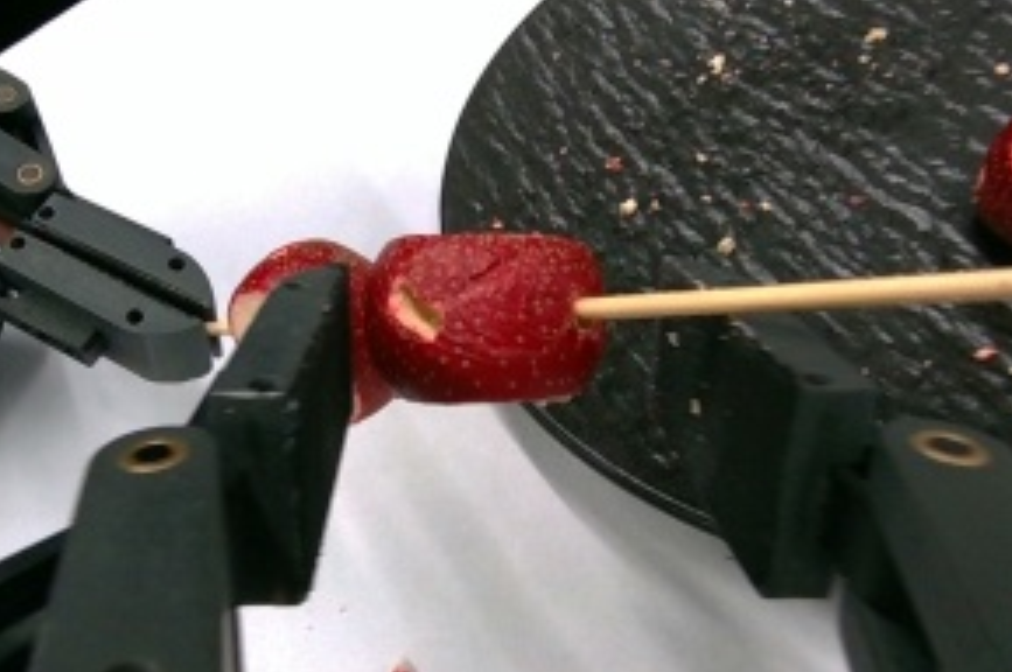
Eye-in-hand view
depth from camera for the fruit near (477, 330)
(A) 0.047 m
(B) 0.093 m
(B) 0.093 m
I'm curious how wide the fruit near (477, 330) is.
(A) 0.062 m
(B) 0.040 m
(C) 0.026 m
(C) 0.026 m
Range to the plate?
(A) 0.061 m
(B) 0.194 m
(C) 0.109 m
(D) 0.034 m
(B) 0.194 m
